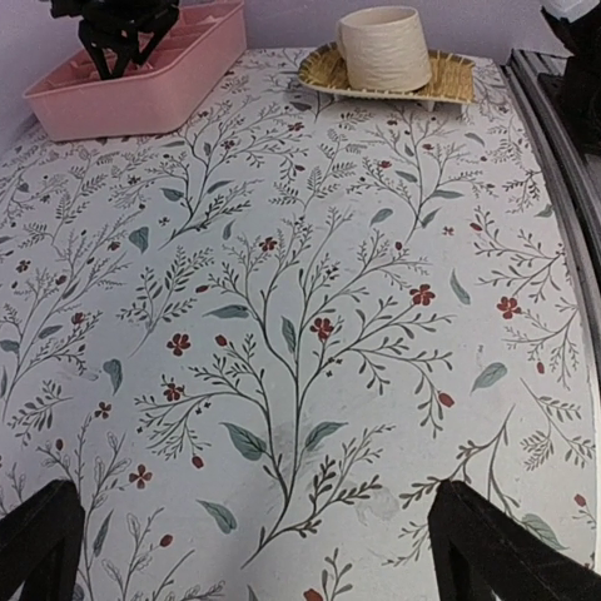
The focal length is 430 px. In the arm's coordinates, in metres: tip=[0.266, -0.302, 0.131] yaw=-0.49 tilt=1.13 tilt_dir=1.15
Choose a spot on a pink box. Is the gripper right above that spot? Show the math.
Pink box: pixel (157, 94)
Spot straight below the gripper: (295, 551)
Gap right in the image ≈ -0.120 m
Gap up in the image ≈ 0.420 m
Image right, in the arm's axes = (cos(yaw), sin(yaw)) = (cos(-0.49), sin(-0.49)) = (0.882, -0.471)
Image up, in the arm's axes = (-sin(yaw), cos(yaw)) = (0.471, 0.882)
Move = gap right * image right + gap up * image up = -0.120 * (0.882, -0.471) + 0.420 * (0.471, 0.882) = (0.092, 0.427) m
Goal = tip + move = (0.266, -0.302) + (0.092, 0.427) = (0.358, 0.125) m
Length of the move = sqrt(0.092^2 + 0.427^2) = 0.437 m
Lined up (within 0.02 m)? 0.437 >= 0.02, so no
